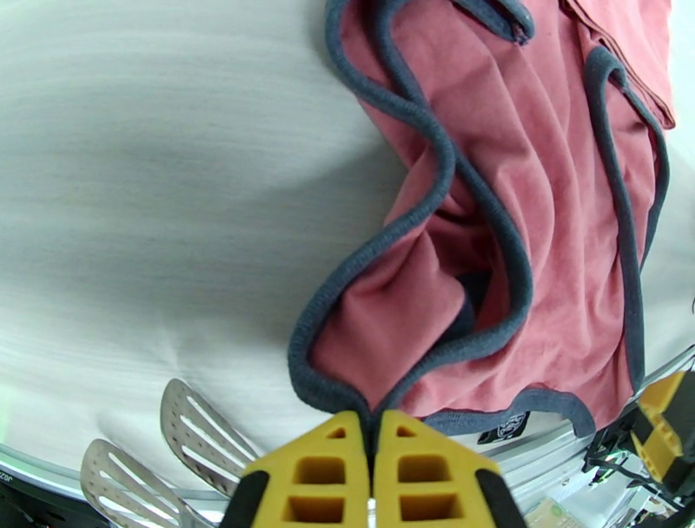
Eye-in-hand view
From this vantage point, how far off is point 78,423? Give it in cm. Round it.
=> 11
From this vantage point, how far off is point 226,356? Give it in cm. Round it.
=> 13
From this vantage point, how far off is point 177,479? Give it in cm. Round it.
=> 13
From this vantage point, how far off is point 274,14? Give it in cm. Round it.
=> 11
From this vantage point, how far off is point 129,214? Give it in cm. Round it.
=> 10
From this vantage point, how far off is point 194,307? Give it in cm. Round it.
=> 12
